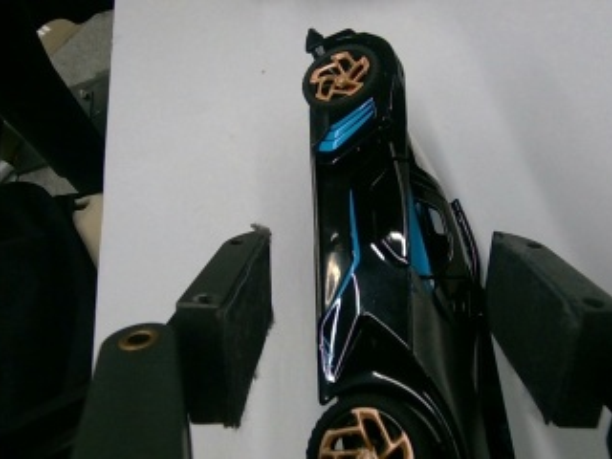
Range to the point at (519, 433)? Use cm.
11.7cm.
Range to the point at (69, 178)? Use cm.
49.5cm.
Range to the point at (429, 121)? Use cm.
17.5cm.
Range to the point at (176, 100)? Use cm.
22.3cm.
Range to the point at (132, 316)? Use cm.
17.1cm.
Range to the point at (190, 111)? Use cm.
21.6cm.
